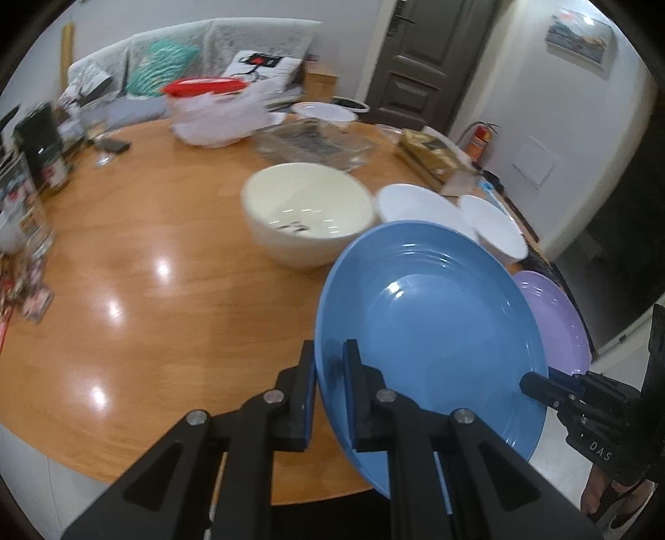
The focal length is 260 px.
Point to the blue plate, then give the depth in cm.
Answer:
(432, 332), 16.7 cm

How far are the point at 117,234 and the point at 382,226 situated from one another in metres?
0.30

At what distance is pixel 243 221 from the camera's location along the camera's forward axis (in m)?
0.27

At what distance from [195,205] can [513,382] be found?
14.99 inches

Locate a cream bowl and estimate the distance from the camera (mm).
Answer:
[308,216], 277 mm

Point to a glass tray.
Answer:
(312,143)

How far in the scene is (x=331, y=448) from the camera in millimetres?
157

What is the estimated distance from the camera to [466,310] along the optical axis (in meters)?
0.18

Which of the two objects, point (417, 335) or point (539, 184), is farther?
point (539, 184)

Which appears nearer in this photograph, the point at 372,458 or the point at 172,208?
the point at 372,458

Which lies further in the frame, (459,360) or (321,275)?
(321,275)

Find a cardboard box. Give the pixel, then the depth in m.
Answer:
[432, 156], 0.388 m

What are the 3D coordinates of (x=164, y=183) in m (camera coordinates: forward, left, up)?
(0.291, 0.241, 0.141)

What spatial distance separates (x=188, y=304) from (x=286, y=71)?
4.606 feet

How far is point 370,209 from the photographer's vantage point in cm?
22.9

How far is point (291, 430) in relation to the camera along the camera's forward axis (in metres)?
0.07

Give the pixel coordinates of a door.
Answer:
[428,62]

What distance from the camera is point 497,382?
15.6 centimetres

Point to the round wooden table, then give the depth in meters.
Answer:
(166, 299), 0.197 meters

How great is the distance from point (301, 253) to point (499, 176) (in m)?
2.07

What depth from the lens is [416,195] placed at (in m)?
0.28

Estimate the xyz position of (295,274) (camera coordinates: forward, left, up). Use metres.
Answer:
(0.244, 0.035, 0.006)

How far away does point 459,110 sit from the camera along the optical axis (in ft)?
5.48
